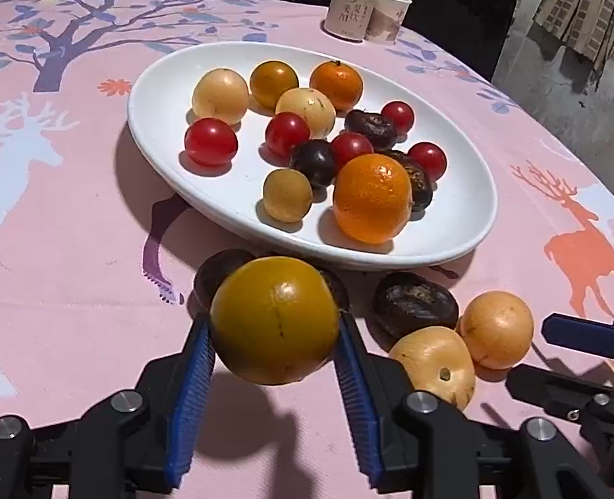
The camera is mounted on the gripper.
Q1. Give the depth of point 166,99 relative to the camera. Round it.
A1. 25 centimetres

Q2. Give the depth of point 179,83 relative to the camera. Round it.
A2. 27 centimetres

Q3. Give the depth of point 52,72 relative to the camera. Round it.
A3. 28 centimetres

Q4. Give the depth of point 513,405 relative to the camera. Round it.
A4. 18 centimetres

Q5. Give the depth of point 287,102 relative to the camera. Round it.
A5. 26 centimetres

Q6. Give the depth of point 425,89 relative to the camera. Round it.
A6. 48 centimetres

